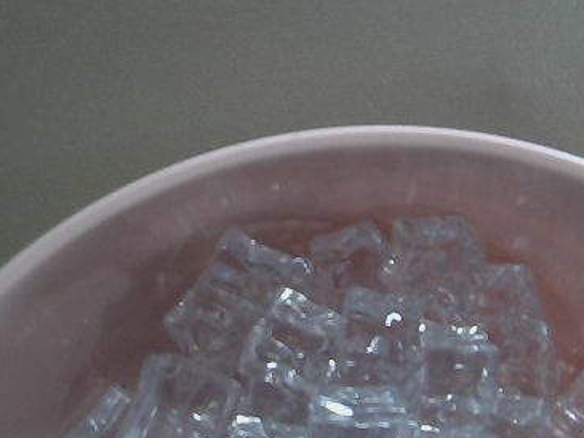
What is the distance between the camera and the ice near column 380, row 430? No need to be exact. Tell me briefly.
Close to 0.18 meters.

What is the distance between the camera and pixel column 154, row 115? No need to be exact. Tell me briefly.
Close to 0.22 meters.

What is the distance between the camera and the pink bowl near column 58, row 256? No need to be exact. Tell me briefly.
Close to 0.13 meters.

What is the distance between the camera and pixel column 469, row 98? No need to be exact. Tell me briefly.
Close to 0.23 meters.

What is the distance between the camera and pixel column 45, row 336? No need to be exact. Tell me briefly.
Close to 0.16 meters.

What is the distance between the camera and pixel column 8, row 136? No need to be exact. Tell me briefly.
Close to 0.22 meters.

